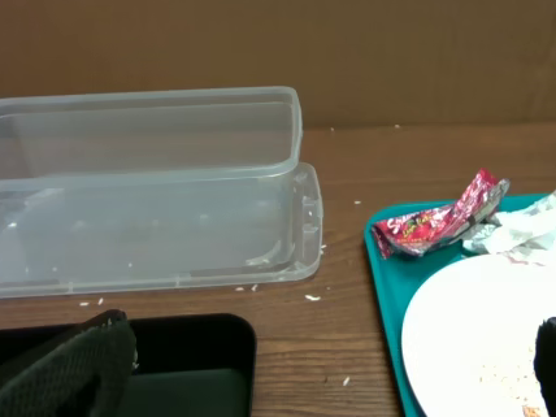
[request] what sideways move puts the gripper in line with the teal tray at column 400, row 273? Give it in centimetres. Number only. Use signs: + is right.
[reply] 5.3
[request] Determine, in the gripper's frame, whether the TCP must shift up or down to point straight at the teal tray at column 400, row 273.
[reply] down
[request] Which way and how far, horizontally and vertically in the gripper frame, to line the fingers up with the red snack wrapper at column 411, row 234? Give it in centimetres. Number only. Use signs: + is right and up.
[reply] [6.5, -12.7]
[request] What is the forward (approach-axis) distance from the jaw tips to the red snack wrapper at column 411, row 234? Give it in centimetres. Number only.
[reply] 23.8
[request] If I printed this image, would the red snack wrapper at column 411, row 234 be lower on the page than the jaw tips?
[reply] no
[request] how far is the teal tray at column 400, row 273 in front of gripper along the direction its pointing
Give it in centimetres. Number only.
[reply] 20.9
